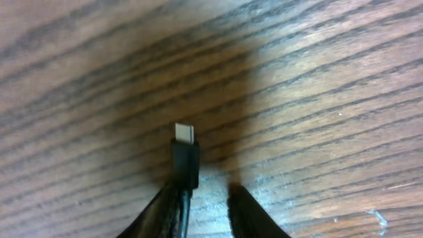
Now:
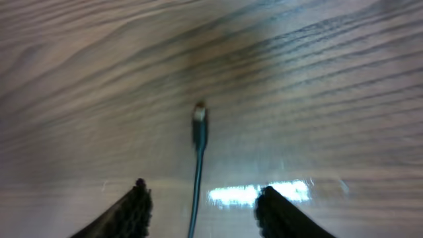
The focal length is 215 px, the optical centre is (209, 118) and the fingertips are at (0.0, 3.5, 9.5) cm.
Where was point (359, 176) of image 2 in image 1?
[400, 202]
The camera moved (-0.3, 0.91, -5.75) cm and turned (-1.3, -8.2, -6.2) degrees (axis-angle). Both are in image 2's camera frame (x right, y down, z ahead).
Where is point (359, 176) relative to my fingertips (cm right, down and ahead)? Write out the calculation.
In image 1: (400, 202)
Lens distortion: small
With the camera's turn undone = (400, 202) rotated by (1.3, 8.2, 6.2) degrees = (449, 233)
Disparity in x = 449 − 359 = 90 px
Pixels from centre = 449 − 209 = 240 px
Depth = (focal length × move right − pixels from centre × move ahead) / disparity = (215 × (-0.3) − 240 × (-5.75)) / 90 = (-64.5 − (-1380)) / 90 = 1315.5 / 90 = 14.6 cm
Right of the camera ≈ 10.3 cm
Down from the camera ≈ 4.1 cm
Offset = (right, down, depth) − fingertips = (10.3, 4.1, 14.6) − (0.0, 3.5, 9.5) = (10.3, 0.6, 5.1) cm
Would the fingertips close on that exact spot? no
